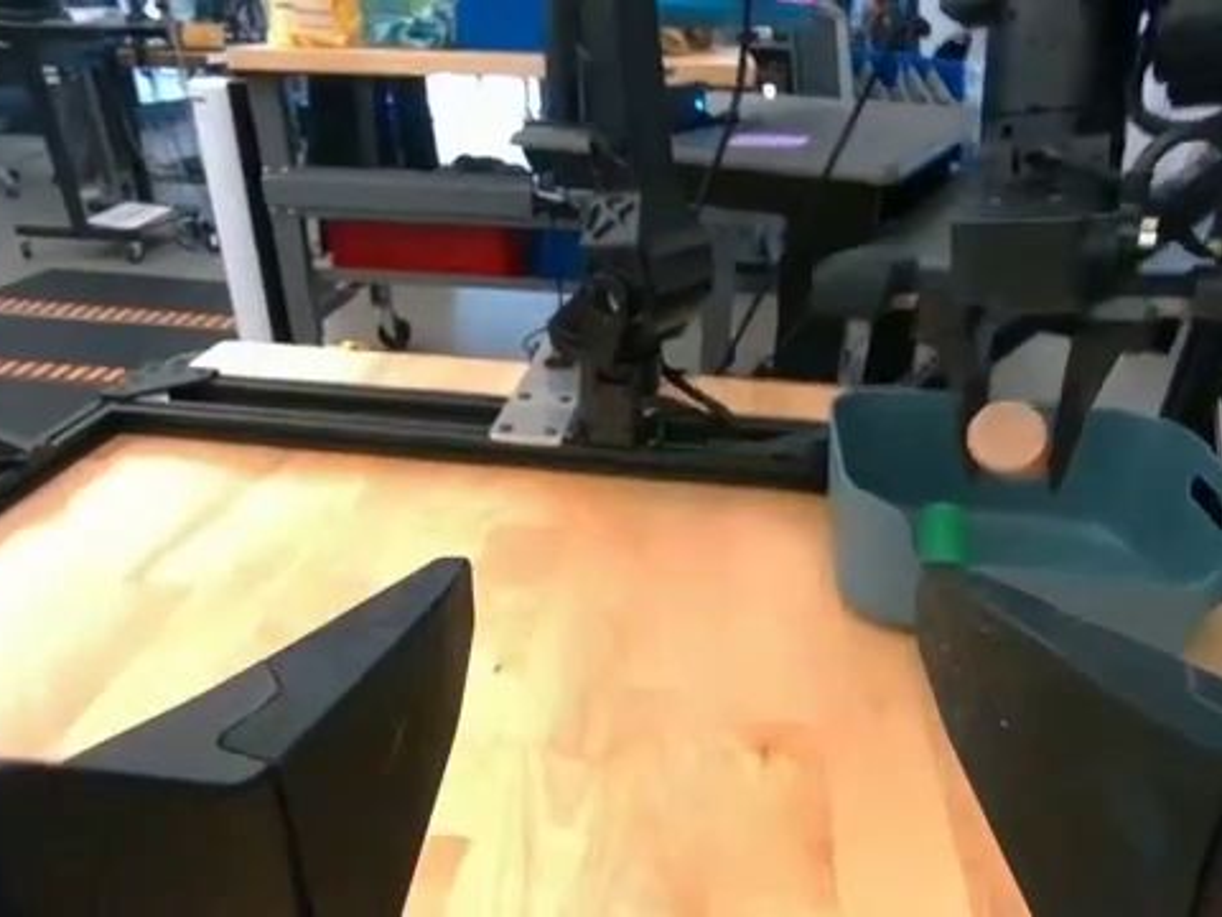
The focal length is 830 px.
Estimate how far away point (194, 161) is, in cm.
458.4
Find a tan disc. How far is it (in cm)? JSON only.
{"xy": [1009, 439], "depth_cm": 36.1}
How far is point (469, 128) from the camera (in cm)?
253.8
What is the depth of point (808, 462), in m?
0.548
